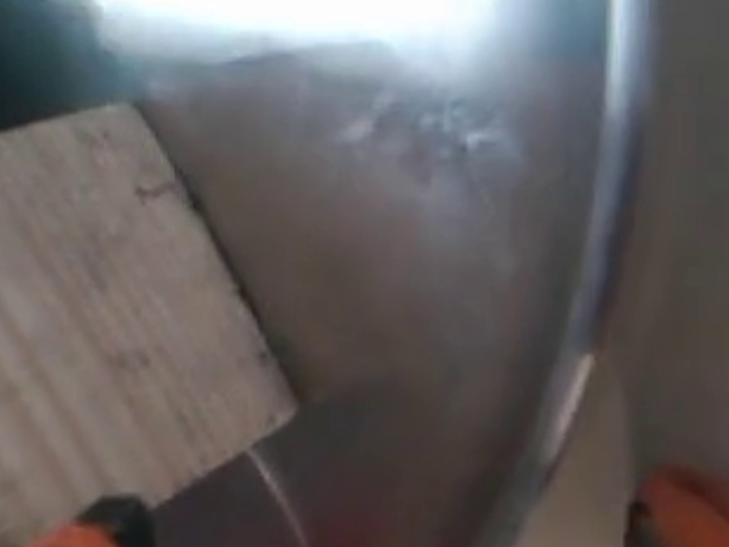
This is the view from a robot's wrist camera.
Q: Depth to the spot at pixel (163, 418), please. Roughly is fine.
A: around 15 centimetres
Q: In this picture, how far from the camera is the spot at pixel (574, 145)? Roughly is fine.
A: around 13 centimetres
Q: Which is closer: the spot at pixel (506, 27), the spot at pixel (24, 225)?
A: the spot at pixel (506, 27)
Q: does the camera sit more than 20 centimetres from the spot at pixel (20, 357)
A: no
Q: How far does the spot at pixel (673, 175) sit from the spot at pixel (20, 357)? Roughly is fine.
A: around 8 centimetres
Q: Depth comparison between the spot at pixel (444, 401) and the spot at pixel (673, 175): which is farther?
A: the spot at pixel (444, 401)
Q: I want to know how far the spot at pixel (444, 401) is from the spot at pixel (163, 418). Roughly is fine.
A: around 4 centimetres
